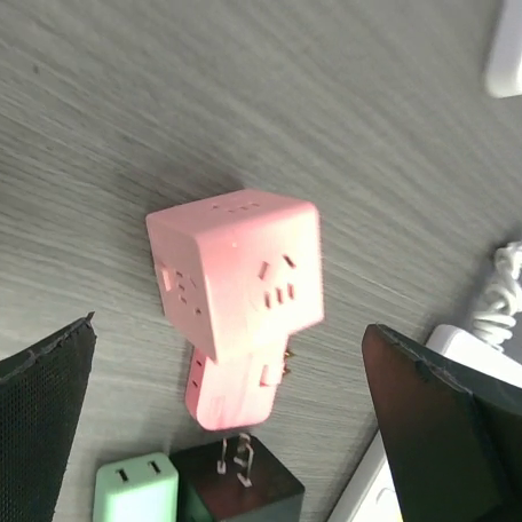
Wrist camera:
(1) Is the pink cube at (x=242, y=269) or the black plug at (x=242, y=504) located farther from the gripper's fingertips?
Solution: The black plug
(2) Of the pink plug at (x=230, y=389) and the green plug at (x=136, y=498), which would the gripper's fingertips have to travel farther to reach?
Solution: The green plug
